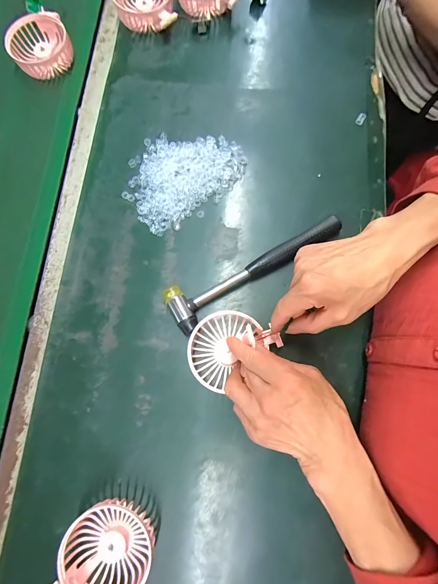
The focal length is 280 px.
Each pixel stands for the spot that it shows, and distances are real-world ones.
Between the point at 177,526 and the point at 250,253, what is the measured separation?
12.85 inches

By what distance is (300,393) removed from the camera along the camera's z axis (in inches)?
9.09

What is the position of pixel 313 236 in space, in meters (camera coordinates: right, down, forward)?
(0.119, -0.068, 0.348)

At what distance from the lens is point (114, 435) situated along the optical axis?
320mm

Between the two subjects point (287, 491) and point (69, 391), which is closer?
point (287, 491)

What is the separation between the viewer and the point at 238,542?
0.283 m

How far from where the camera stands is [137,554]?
0.280 metres

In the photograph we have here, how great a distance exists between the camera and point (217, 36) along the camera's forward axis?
18.14 inches

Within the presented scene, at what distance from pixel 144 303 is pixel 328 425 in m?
0.249

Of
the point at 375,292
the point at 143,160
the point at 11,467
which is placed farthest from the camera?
the point at 143,160

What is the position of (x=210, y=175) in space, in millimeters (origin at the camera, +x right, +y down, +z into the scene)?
(-11, -156, 387)

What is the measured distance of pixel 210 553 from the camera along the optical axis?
0.285 m

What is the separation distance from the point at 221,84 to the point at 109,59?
0.176 meters

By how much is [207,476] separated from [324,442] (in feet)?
0.501

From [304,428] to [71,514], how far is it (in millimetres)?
277

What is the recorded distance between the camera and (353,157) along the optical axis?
39.6cm

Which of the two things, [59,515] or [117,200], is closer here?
[59,515]

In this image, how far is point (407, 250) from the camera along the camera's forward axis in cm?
23.1

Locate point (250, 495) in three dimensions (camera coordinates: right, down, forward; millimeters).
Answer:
(36, 226, 295)

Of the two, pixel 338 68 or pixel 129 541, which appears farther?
pixel 338 68

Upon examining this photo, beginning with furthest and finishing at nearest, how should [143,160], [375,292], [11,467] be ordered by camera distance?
1. [143,160]
2. [11,467]
3. [375,292]

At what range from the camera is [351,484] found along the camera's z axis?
0.717 ft

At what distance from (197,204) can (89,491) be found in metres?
0.368
